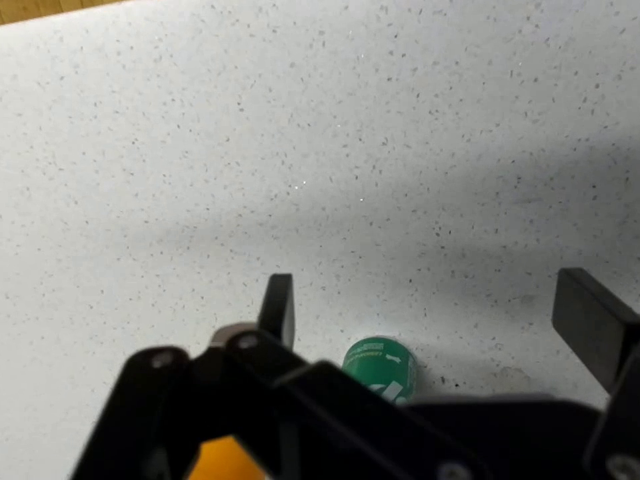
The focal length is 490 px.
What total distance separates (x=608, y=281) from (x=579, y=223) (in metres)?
0.045

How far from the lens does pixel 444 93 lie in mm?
286

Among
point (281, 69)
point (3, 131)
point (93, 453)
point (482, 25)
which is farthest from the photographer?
point (3, 131)

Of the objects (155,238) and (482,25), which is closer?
(482,25)

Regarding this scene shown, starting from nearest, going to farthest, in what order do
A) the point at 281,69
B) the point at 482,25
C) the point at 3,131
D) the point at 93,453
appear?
the point at 93,453 < the point at 482,25 < the point at 281,69 < the point at 3,131

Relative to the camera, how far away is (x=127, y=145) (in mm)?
338

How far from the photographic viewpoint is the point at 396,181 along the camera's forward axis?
31.1cm

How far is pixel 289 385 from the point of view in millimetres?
93

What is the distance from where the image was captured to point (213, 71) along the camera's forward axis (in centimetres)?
30.8

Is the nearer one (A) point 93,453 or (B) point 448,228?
(A) point 93,453

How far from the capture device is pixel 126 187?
0.350m

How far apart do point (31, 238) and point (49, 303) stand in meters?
0.057

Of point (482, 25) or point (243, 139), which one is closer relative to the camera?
point (482, 25)

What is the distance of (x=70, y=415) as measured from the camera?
17.63 inches

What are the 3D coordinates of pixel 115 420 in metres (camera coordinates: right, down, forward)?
(-0.038, 0.033, 0.091)

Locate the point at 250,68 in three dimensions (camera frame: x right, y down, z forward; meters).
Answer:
(-0.043, -0.106, 0.303)

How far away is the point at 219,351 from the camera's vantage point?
12.0 cm

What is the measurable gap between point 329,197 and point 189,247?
0.112 m

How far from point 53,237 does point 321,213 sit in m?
0.210

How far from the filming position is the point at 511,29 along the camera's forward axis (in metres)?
0.267

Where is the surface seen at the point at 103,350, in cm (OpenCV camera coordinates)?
(-18.0, 9.2, 41.2)

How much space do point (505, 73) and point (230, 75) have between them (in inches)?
6.48

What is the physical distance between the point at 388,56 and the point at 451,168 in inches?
3.03
